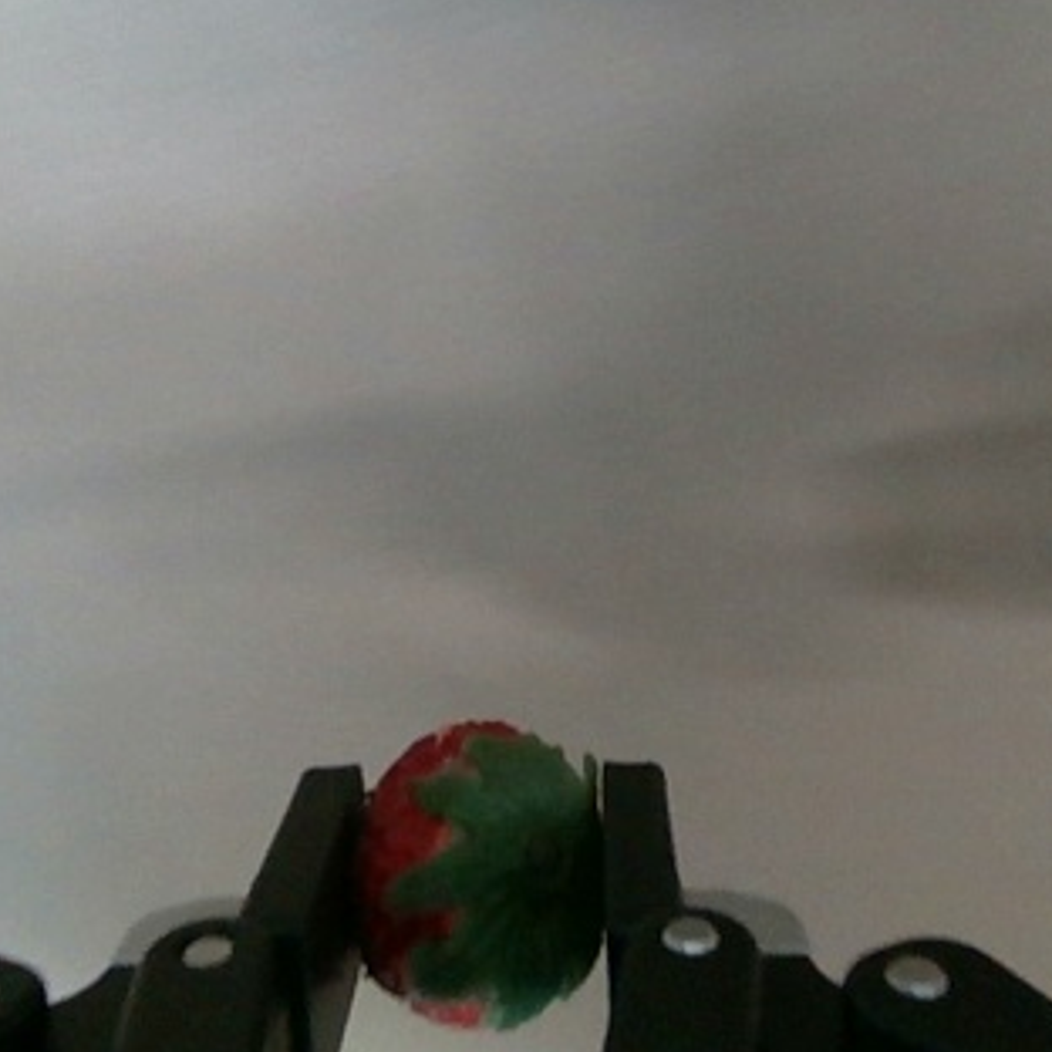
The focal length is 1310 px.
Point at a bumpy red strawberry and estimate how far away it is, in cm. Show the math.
Location: (480, 851)
Edge pixels: (480, 723), (480, 1023)
Apparent span = 1023 − 723 = 300 px
Actual span ≈ 3.1 cm
Distance = focal length × actual span / apparent span = 1310 × 3.1 / 300 = 13.5 cm
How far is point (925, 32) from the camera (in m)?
0.163
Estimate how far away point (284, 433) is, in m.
0.245
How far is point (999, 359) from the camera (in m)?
0.178
